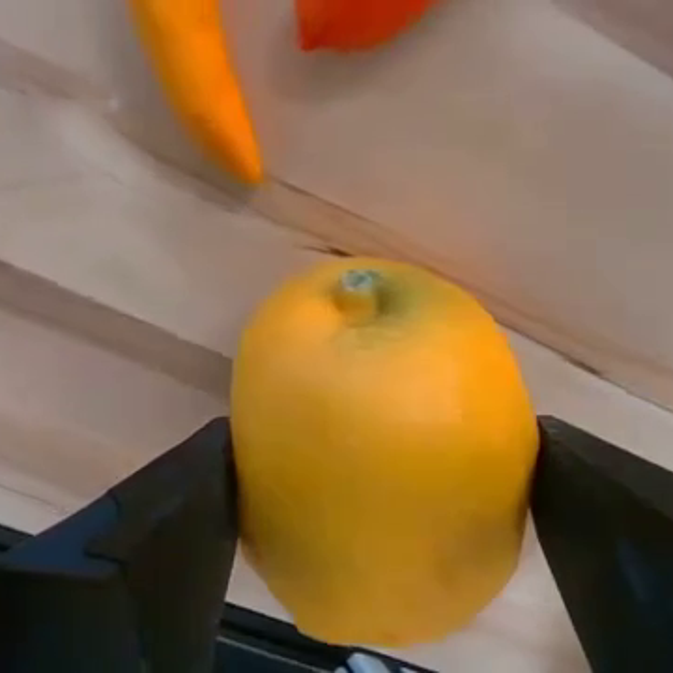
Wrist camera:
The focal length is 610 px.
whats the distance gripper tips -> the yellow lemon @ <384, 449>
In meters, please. 0.028 m away.
